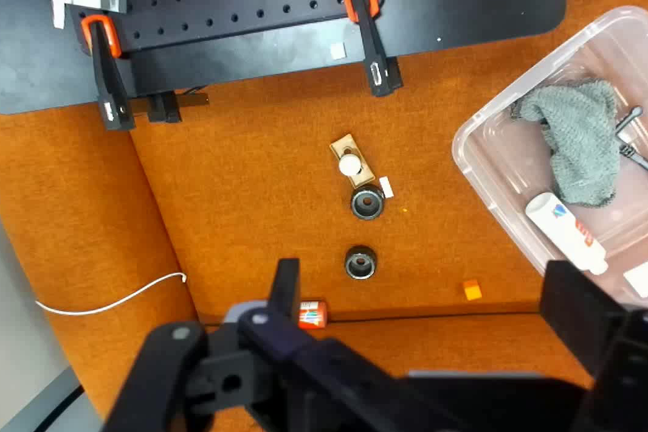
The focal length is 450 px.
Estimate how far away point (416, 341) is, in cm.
83.3
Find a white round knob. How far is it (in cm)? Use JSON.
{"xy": [351, 165], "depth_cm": 74.3}
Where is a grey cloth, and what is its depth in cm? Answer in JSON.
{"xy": [579, 139], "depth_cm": 65.5}
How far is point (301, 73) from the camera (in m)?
0.737
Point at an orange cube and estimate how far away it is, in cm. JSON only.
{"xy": [471, 291], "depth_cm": 83.0}
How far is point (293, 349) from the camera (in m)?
0.097
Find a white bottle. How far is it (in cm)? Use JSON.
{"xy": [562, 230], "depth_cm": 71.7}
